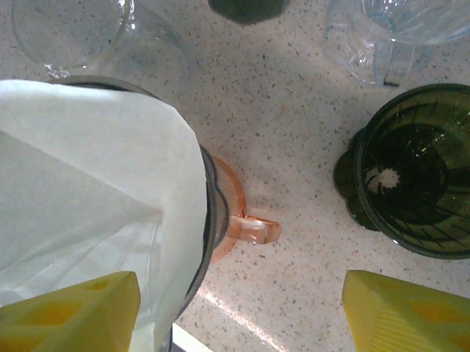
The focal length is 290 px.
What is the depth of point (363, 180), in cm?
17.7
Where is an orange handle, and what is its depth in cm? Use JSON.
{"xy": [253, 228], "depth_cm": 18.7}
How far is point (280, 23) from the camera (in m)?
0.271
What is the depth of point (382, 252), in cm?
24.9
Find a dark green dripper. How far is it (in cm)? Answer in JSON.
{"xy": [418, 177], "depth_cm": 23.6}
